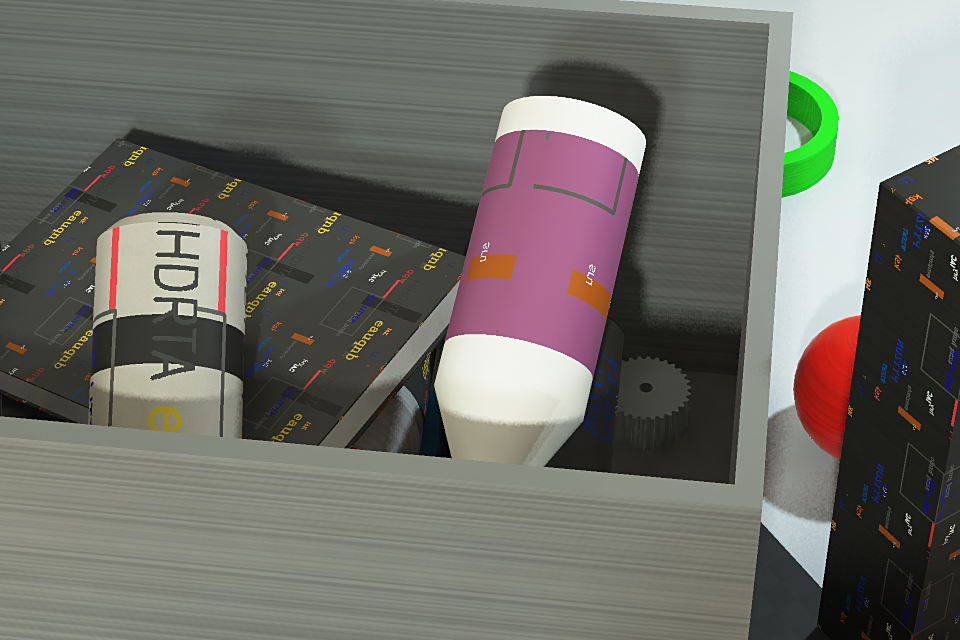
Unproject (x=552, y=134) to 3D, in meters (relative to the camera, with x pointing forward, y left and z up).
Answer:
(0.875, -0.029, 0.074)

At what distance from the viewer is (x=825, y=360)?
1.050 metres

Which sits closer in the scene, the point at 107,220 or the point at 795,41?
the point at 107,220

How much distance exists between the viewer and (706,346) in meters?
1.112

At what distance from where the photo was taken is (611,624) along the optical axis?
0.818 m

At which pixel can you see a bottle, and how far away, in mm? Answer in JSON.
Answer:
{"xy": [537, 280], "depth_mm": 856}

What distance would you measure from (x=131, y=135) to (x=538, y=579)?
1.230ft

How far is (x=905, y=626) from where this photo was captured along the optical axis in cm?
94.0

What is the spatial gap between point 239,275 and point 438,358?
0.266 metres

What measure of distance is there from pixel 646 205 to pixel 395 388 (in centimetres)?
20.3

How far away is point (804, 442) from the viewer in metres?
1.095

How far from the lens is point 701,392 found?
1114 mm

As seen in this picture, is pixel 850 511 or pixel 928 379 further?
pixel 850 511

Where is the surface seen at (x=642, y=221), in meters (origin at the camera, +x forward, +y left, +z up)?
(1.063, -0.078, 0.047)

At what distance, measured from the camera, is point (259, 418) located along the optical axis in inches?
34.90

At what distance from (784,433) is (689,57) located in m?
0.212

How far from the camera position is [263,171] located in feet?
3.526

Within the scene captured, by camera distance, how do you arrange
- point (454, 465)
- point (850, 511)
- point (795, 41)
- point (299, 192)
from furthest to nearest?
point (795, 41) → point (299, 192) → point (850, 511) → point (454, 465)
